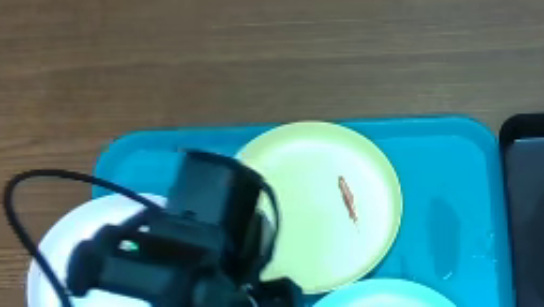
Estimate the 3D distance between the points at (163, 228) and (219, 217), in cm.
3.6
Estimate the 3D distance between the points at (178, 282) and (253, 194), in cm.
13.0
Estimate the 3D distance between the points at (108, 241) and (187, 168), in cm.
8.9
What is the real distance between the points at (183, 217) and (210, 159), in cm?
4.2
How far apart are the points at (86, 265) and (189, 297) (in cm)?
5.9
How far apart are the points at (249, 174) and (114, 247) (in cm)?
12.5
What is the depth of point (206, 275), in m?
0.563
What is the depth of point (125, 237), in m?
0.564
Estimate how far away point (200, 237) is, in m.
0.617
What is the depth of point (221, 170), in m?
0.626
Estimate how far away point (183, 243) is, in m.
0.566
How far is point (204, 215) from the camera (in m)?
0.620
